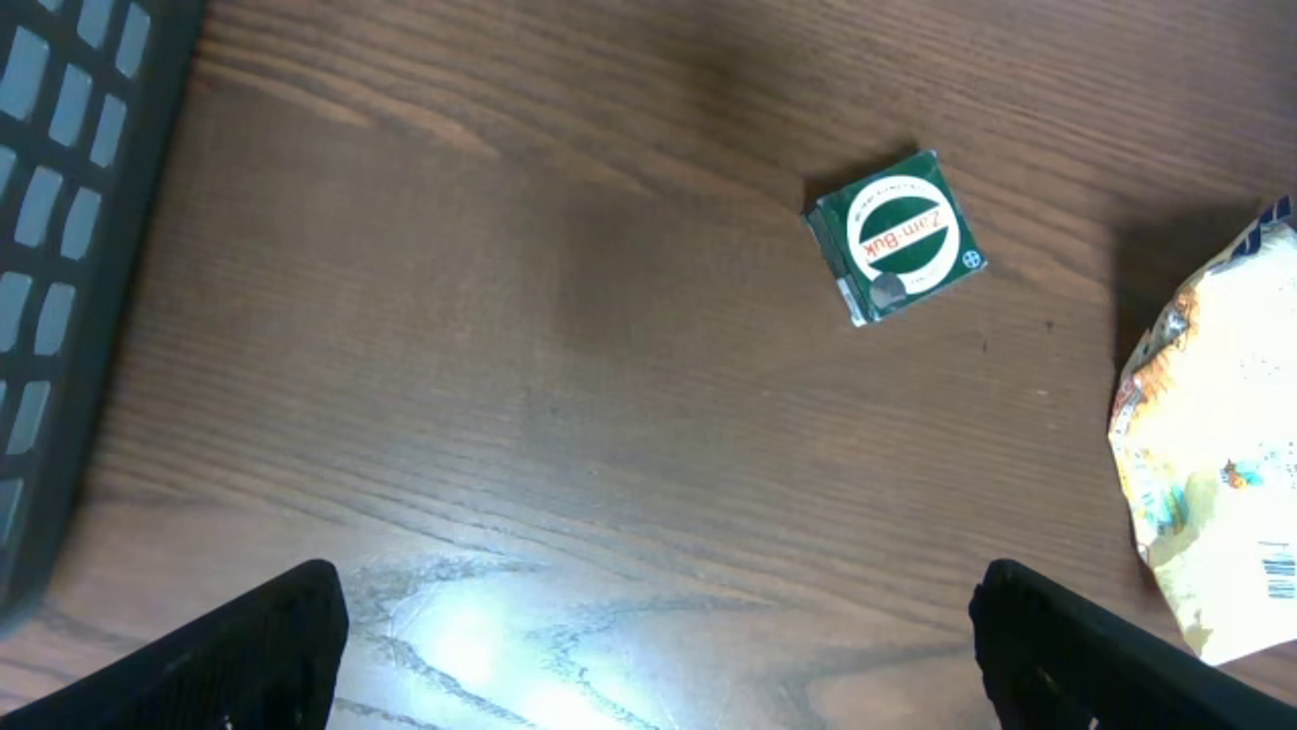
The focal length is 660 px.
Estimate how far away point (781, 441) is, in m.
0.318
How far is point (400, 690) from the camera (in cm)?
29.2
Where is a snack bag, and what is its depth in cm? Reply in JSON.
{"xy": [1204, 408], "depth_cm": 31.1}
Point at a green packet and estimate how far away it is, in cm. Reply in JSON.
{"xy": [888, 226], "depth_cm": 30.6}
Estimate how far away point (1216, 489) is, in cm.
31.8
